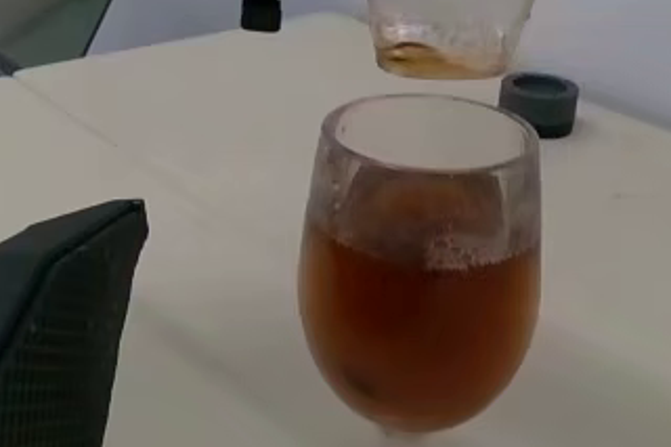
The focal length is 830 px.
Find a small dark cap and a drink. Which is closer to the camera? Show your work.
Small dark cap: pixel (535, 99), depth ≈ 63.5 cm
Drink: pixel (420, 313), depth ≈ 20.9 cm
Depths: 20.9 < 63.5
Closer: drink
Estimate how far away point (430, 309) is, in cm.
20.9
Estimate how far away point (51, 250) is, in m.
0.079
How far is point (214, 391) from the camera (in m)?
0.357
